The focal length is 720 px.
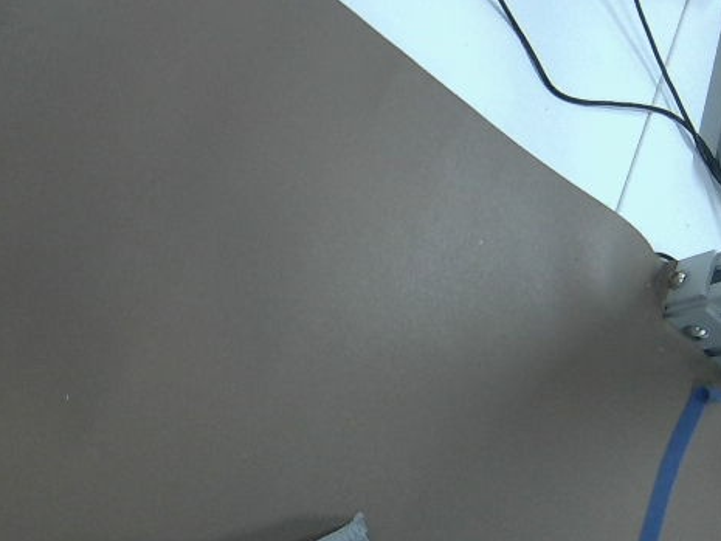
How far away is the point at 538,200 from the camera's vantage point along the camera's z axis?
34.1 centimetres

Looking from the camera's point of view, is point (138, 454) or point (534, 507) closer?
point (138, 454)

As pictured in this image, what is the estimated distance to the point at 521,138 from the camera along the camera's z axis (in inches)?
19.50

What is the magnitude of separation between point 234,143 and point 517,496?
0.18 meters

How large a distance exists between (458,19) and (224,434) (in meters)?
0.36

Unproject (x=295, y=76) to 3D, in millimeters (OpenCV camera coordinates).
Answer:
(-27, -81, 298)

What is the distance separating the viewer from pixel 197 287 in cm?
25.6

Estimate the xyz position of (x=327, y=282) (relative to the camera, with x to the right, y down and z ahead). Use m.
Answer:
(-0.013, 0.005, 0.281)

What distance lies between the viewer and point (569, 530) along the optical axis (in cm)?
30.3

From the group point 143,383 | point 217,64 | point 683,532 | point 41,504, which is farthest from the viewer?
point 683,532

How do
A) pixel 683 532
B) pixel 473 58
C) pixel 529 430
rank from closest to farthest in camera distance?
pixel 529 430, pixel 683 532, pixel 473 58

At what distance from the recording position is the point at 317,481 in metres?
0.26

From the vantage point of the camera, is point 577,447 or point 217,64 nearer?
point 217,64

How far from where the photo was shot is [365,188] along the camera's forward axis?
0.30m

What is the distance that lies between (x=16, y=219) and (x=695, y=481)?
1.018 ft

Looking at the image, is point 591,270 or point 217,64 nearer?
point 217,64

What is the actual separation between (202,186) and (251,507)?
11.7cm

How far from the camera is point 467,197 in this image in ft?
1.06

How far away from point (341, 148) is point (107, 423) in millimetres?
144

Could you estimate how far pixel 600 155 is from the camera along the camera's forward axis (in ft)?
1.73

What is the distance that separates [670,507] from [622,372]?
0.06m

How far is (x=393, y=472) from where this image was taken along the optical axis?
0.896 ft

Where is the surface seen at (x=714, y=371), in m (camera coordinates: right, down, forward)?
(0.171, 0.049, 0.363)
